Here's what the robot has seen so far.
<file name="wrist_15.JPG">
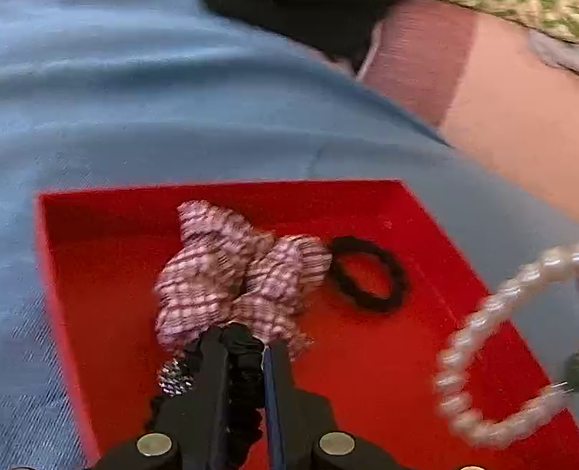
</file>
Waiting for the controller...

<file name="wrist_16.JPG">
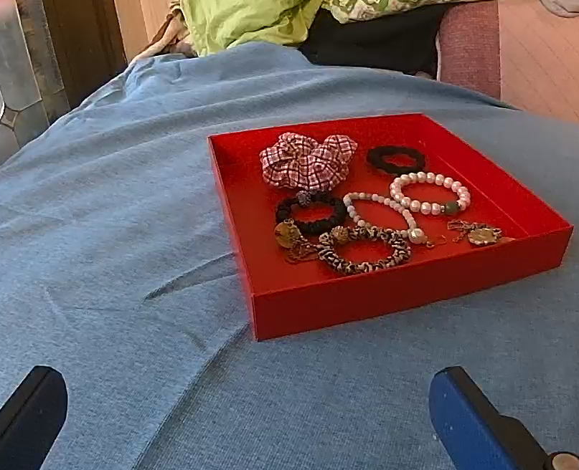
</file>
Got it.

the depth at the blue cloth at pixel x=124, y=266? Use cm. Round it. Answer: 31 centimeters
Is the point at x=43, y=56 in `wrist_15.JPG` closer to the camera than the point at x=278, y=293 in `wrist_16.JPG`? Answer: no
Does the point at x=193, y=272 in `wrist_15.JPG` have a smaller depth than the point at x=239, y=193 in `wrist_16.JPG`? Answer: yes
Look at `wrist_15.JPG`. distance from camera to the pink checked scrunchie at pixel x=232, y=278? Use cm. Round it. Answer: 18 centimeters
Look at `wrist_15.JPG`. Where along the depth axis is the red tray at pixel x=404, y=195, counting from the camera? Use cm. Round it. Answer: 30 centimeters
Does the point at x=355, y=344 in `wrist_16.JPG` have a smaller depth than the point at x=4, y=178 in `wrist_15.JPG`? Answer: no
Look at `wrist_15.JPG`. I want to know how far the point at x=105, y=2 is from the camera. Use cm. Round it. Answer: 37 centimeters
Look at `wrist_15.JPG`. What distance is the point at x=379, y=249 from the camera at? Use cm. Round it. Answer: 28 centimeters
